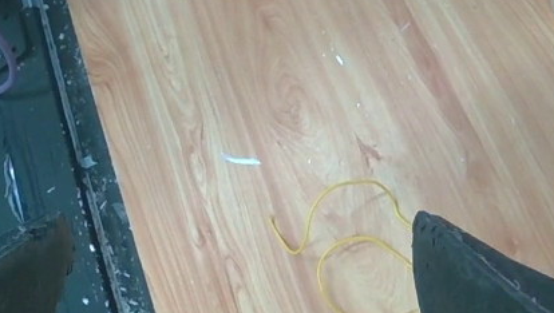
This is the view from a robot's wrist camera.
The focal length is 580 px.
Q1. i need the depth for the spot at (399, 190)
Answer in m. Reply in plain English.
A1. It's 0.396 m away.

Q2. What distance separates the spot at (443, 27) from the camera (m)? Reply in plain English.
A2. It's about 0.407 m away.

Q3. The spot at (331, 71) — depth (m)? Reply in plain English.
A3. About 0.431 m from the camera.

